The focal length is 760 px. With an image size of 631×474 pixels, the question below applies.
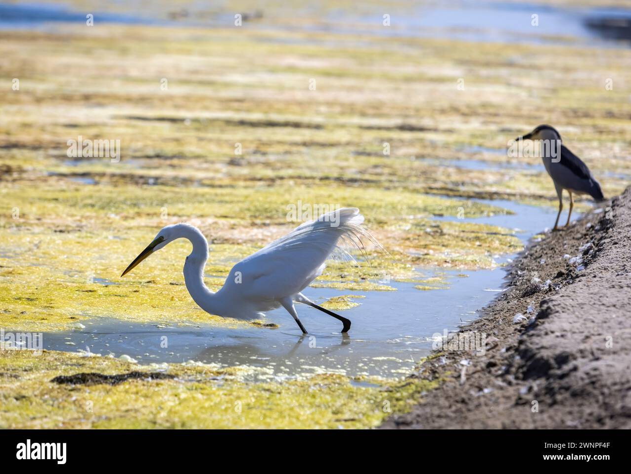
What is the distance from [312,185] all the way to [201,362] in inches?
349

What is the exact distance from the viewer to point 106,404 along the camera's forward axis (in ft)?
19.1

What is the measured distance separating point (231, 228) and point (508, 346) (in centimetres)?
662

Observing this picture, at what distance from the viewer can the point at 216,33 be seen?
173ft

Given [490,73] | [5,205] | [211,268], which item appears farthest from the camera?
[490,73]

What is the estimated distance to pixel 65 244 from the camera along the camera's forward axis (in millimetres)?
11074

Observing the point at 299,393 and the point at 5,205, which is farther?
the point at 5,205

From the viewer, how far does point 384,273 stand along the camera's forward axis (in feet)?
33.4

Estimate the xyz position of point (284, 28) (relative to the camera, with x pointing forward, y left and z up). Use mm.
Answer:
(58805, 2445, 16170)

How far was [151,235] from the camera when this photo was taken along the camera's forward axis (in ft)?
38.6

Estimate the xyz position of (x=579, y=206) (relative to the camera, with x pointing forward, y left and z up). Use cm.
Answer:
(1475, -515, 59)

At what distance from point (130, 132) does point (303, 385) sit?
15718 millimetres

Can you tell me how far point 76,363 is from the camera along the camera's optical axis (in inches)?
267

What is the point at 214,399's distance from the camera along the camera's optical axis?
6.06 m

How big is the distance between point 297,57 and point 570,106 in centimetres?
1766

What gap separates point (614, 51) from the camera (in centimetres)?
4903

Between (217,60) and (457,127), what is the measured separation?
1908cm

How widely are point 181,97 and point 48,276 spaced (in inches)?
741

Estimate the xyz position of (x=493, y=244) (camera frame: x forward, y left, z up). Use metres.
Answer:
(11.72, -2.76, -0.12)

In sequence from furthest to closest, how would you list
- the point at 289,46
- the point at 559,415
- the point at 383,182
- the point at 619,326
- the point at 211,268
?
1. the point at 289,46
2. the point at 383,182
3. the point at 211,268
4. the point at 619,326
5. the point at 559,415

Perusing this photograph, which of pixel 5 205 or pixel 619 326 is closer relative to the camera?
pixel 619 326

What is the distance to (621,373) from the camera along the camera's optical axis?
512 cm

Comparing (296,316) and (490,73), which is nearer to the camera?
(296,316)
